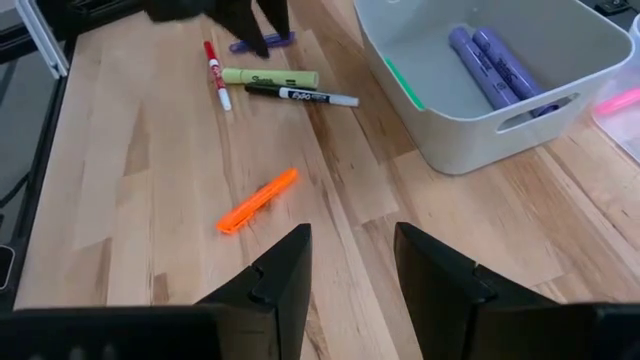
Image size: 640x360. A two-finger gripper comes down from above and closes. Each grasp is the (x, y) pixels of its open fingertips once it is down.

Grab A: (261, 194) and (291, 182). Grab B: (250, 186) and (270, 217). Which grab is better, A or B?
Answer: B

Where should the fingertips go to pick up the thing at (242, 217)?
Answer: [[249, 188], [271, 212]]

